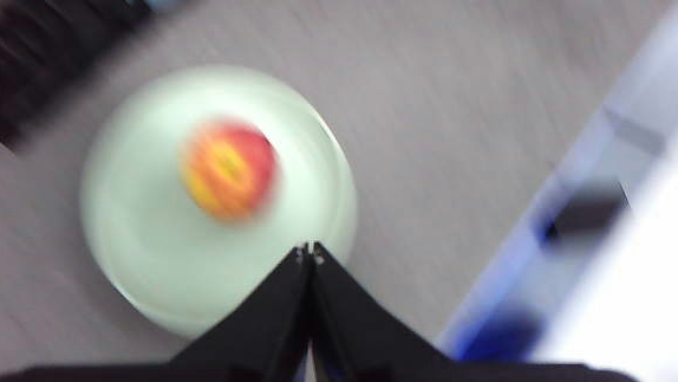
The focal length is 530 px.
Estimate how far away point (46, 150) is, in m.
0.471
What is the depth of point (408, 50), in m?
0.496
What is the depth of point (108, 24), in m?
0.502
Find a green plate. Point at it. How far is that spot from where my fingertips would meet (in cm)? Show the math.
Where the fingertips would meet: at (308, 260), depth ≈ 13.3 cm
Green plate: at (186, 266), depth ≈ 41.7 cm
Ahead = object depth - fingertip depth = 41.7 - 13.3 = 28.4 cm
Right of the fingertips ≈ -9.5 cm
Down from the fingertips ≈ 6.2 cm
Total distance = √(ahead² + right² + down²) = √(28.4² + (-9.5)² + 6.2²) = 30.6 cm
